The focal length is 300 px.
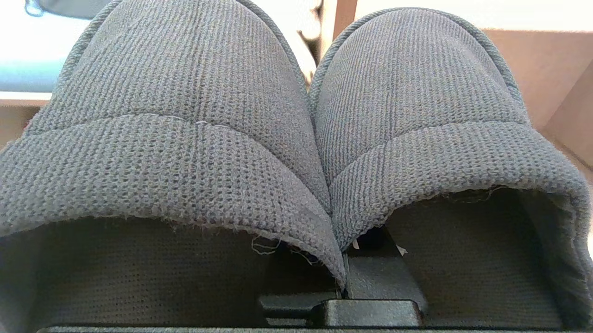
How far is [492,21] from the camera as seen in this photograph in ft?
1.86

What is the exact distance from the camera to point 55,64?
2.004ft

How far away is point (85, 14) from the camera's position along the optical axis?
706mm
